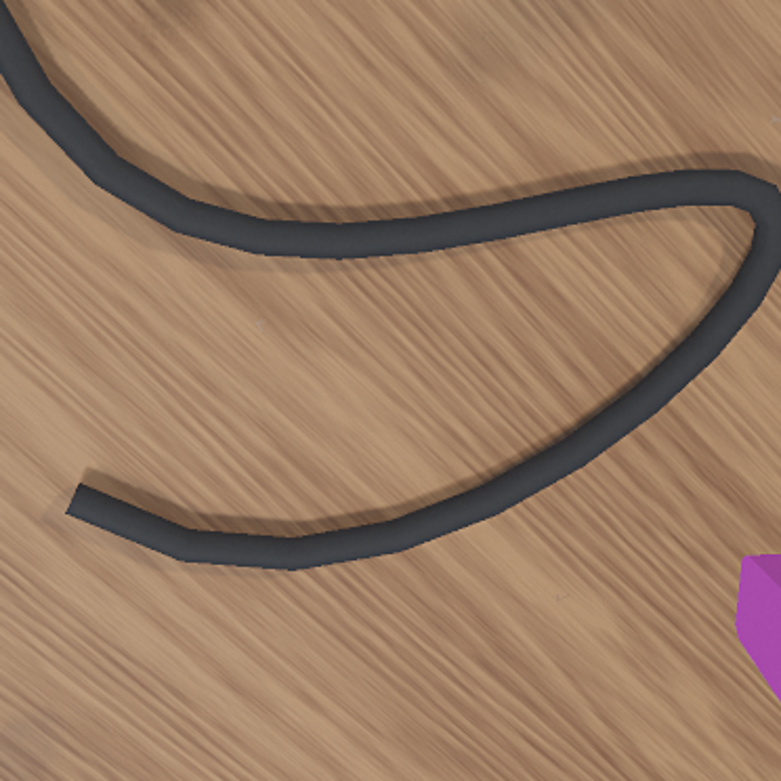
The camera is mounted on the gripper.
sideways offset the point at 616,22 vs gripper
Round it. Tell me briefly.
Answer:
It's 5 centimeters to the right.
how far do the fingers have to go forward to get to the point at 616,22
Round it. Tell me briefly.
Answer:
9 centimeters from the fingertips.
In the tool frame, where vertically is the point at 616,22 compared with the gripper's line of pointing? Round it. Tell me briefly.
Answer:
Estimate: 6 centimeters up.
